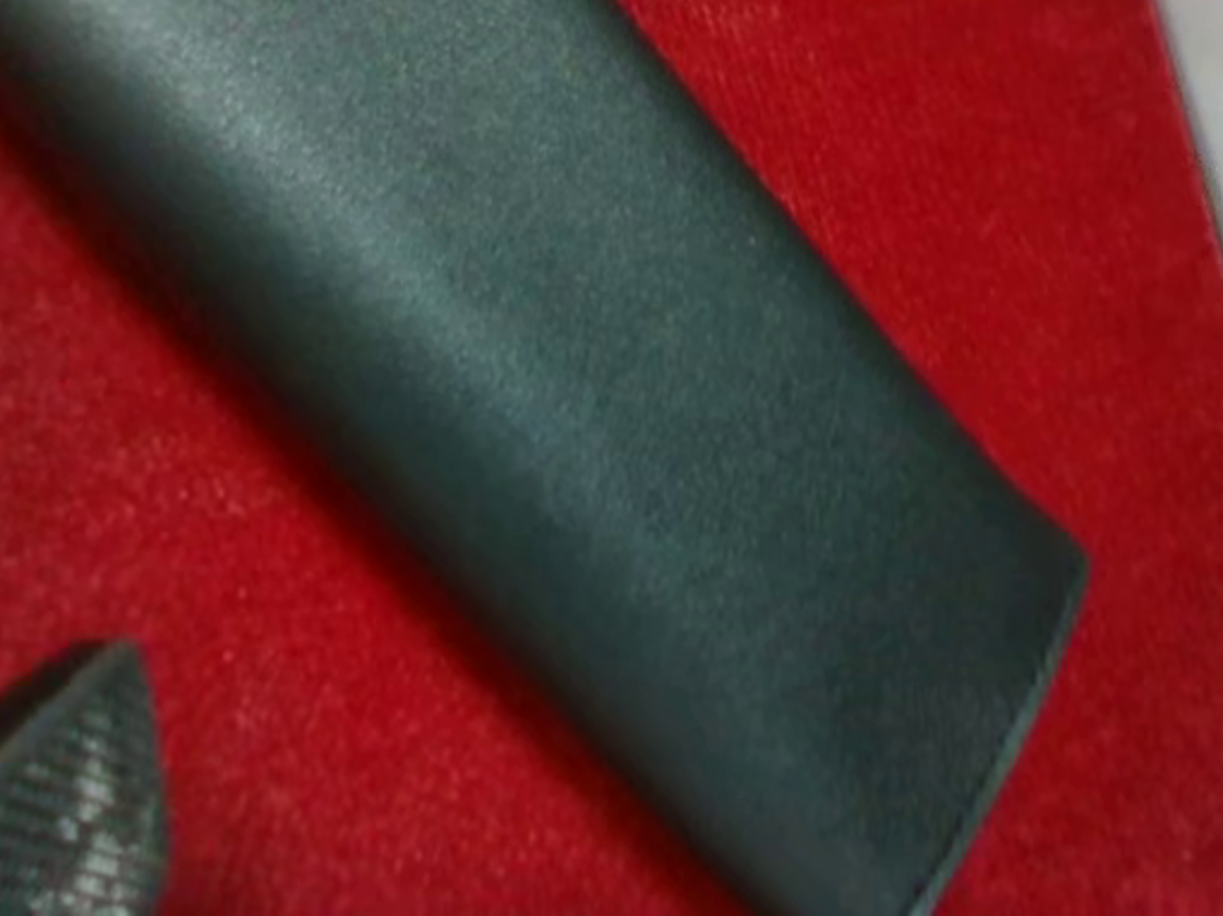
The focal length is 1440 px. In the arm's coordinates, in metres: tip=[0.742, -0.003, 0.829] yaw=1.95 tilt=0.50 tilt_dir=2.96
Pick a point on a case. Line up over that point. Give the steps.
Case: pixel (519, 344)
Where the gripper would land: (573, 608)
Gap right in the image ≈ -0.007 m
Gap up in the image ≈ 0.033 m
Image right, in the arm's axes = (cos(yaw), sin(yaw)) = (cos(1.95), sin(1.95)) = (-0.370, 0.929)
Image up, in the arm's axes = (-sin(yaw), cos(yaw)) = (-0.929, -0.370)
Move = gap right × image right + gap up × image up = -0.007 × (-0.370, 0.929) + 0.033 × (-0.929, -0.370) = (-0.028, -0.019) m
Target = tip + move = (0.742, -0.003) + (-0.028, -0.019) = (0.714, -0.022) m
Length of the move = √((-0.028)² + (-0.019)²) = 0.034 m
Lined up already (within 0.02 m)? 0.034 ≥ 0.02, so no
